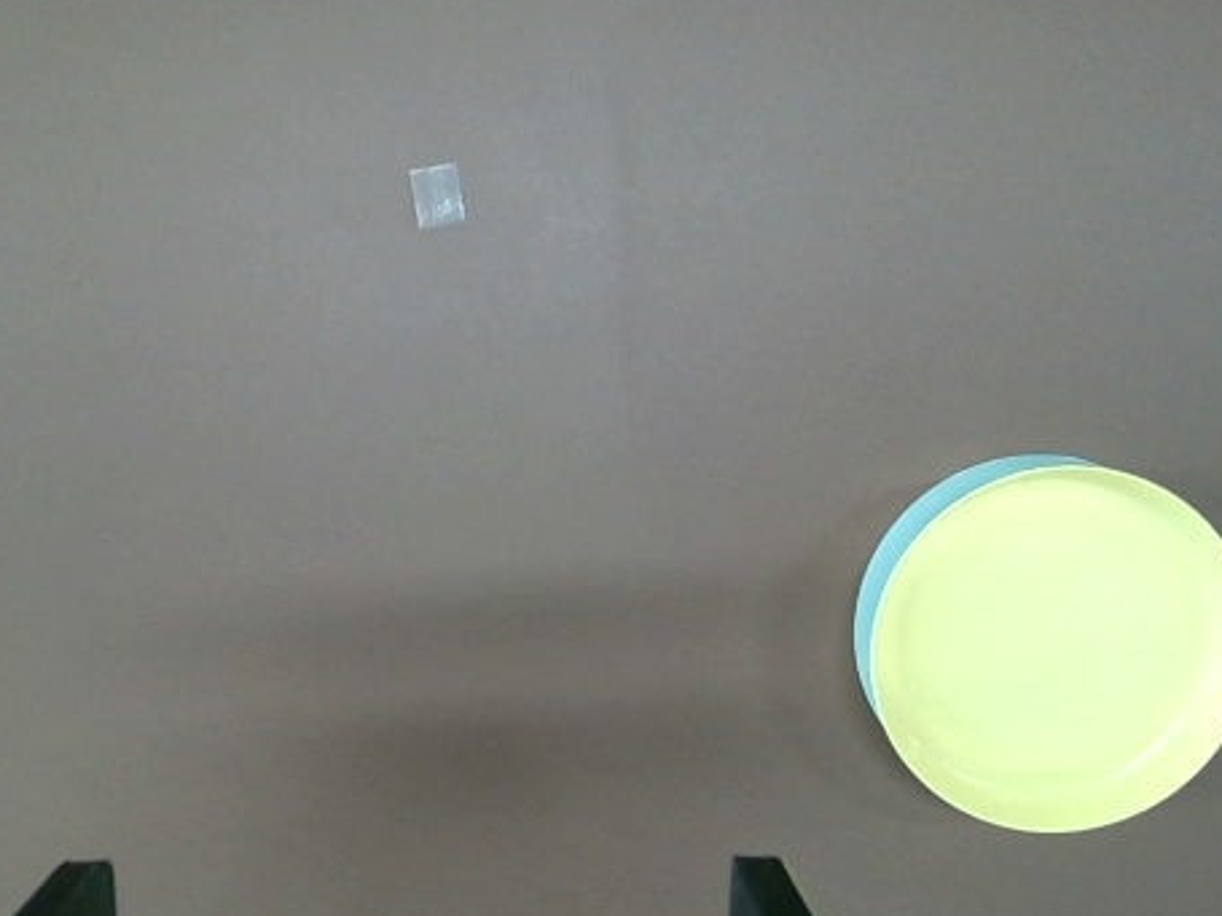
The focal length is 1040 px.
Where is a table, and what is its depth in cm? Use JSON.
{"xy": [25, 372], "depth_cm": 54.4}
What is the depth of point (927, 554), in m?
0.515
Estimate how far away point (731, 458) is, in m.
0.534
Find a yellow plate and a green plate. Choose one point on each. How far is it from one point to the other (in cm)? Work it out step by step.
Yellow plate: pixel (1067, 646), depth ~ 51.9 cm
Green plate: pixel (890, 597), depth ~ 51.9 cm
Offset across the image ~ 9.3 cm
Depth offset = 51.9 - 51.9 = 0.0 cm
Distance = sqrt(offset across the image**2 + depth offset**2) = sqrt(9.3**2 + 0.0**2) = 9.3 cm
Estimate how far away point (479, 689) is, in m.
0.555
